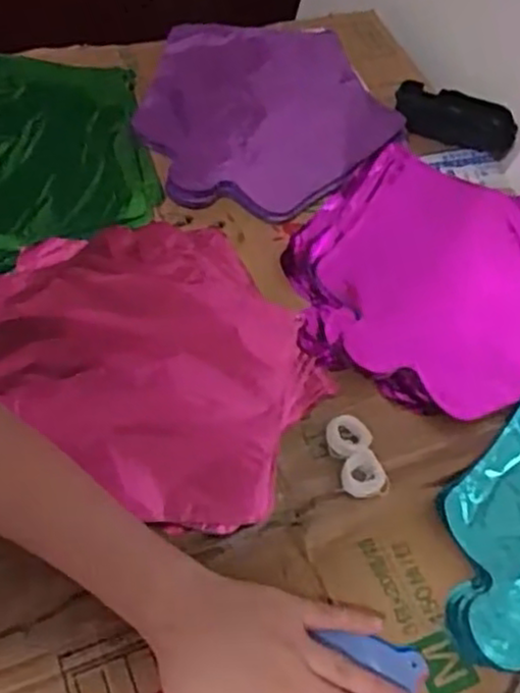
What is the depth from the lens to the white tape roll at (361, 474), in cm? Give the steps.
Opposite edges: (364, 449), (364, 499)
Physical span across the line of sight ≈ 3.4 cm
Apparent span = 499 - 449 = 50 px
Focal length ≈ 740 px
Distance from the camera = focal length · physical span / apparent span = 740 · 3.4 / 50 = 50.3 cm
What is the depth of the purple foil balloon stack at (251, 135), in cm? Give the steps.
Opposite edges: (132, 123), (404, 123)
Physical span across the line of sight ≈ 24.6 cm
Apparent span = 404 - 132 = 272 px
Distance from the camera = focal length · physical span / apparent span = 740 · 24.6 / 272 = 66.9 cm
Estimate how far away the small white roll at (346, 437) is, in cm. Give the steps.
Opposite edges: (326, 446), (368, 429)
Physical span across the line of sight ≈ 3.1 cm
Apparent span = √((368 - 326)² + (446 - 429)²) = 45 px
Distance from the camera = focal length · physical span / apparent span = 740 · 3.1 / 45 = 51.0 cm
